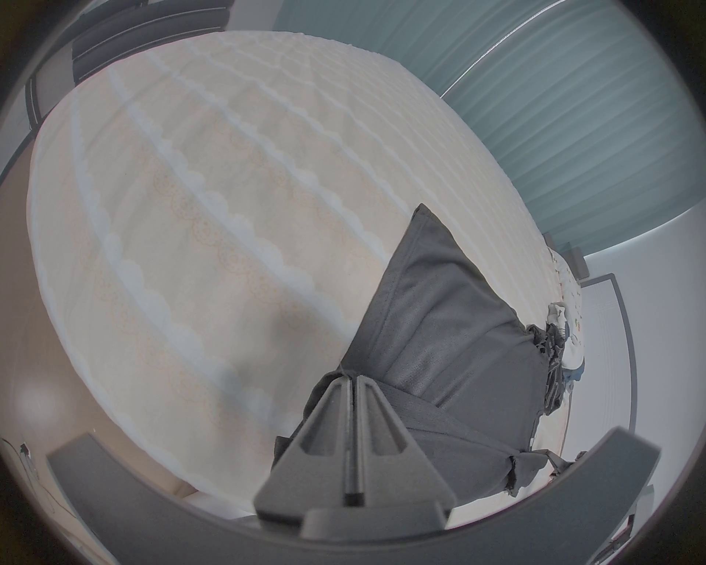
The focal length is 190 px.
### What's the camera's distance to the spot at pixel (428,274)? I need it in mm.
185

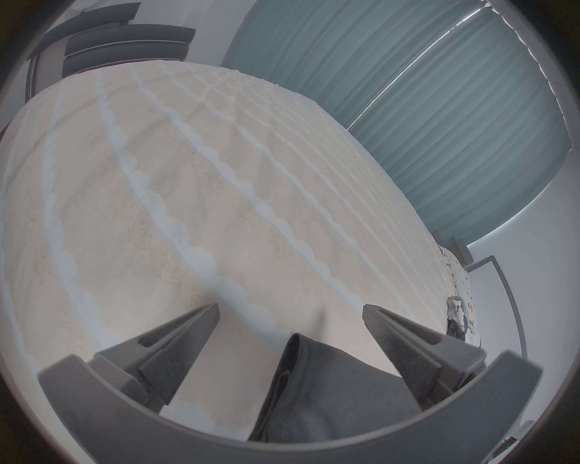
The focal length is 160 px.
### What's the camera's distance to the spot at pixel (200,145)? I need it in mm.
145

